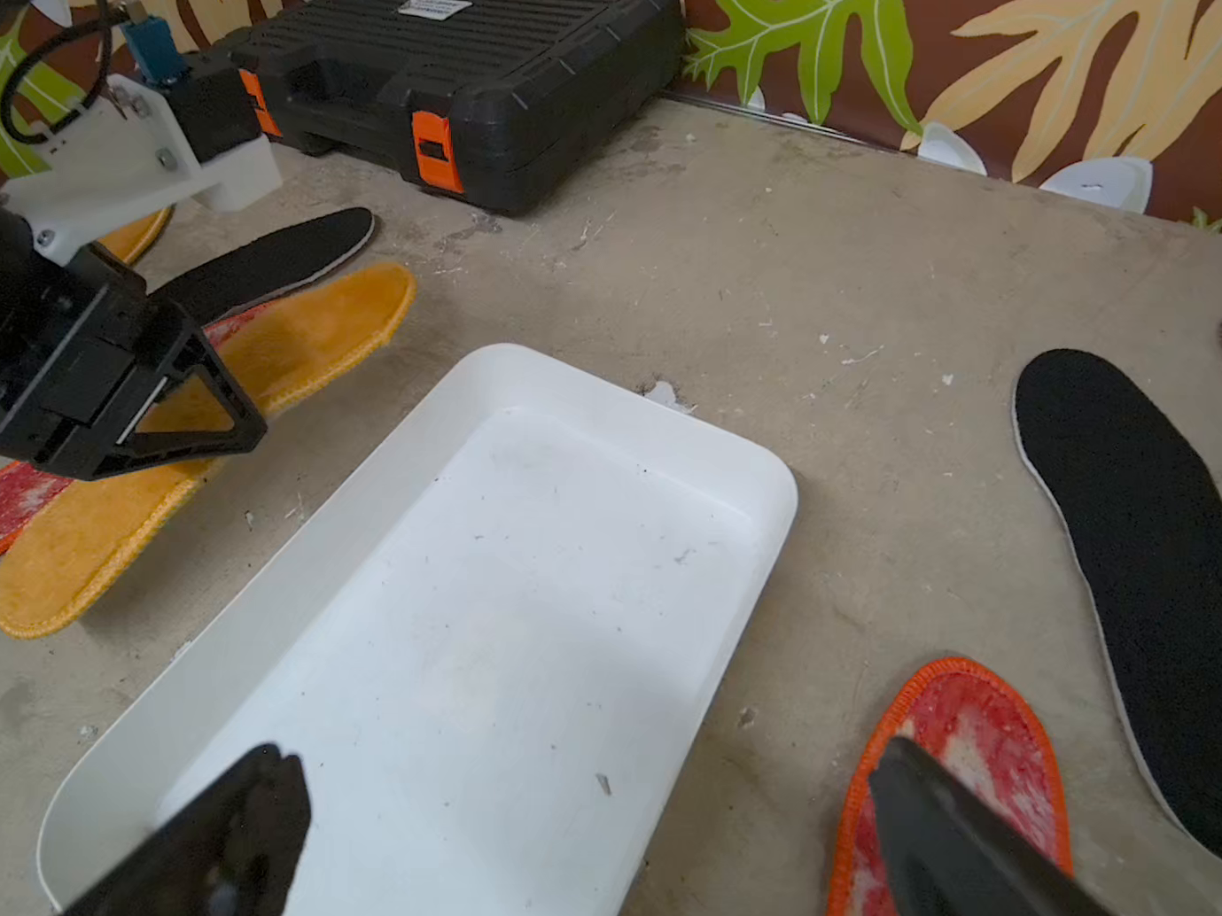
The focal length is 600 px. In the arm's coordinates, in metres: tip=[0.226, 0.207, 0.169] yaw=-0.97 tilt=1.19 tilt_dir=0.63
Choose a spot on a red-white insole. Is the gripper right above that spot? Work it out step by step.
Red-white insole: pixel (963, 734)
Where the gripper would land: (611, 897)
Error right in the picture ≈ 0.138 m
Error up in the picture ≈ 0.047 m
Picture right, in the arm's axes = (cos(yaw), sin(yaw)) = (cos(-0.97), sin(-0.97)) = (0.565, -0.825)
Picture up, in the arm's axes = (-sin(yaw), cos(yaw)) = (0.825, 0.565)
Move = error right * picture right + error up * picture up = 0.138 * (0.565, -0.825) + 0.047 * (0.825, 0.565) = (0.117, -0.087) m
New position = tip + move = (0.226, 0.207) + (0.117, -0.087) = (0.343, 0.120) m
Distance to move = sqrt(0.117^2 + (-0.087)^2) = 0.146 m
Lined up (within 0.02 m)? 0.146 >= 0.02, so no
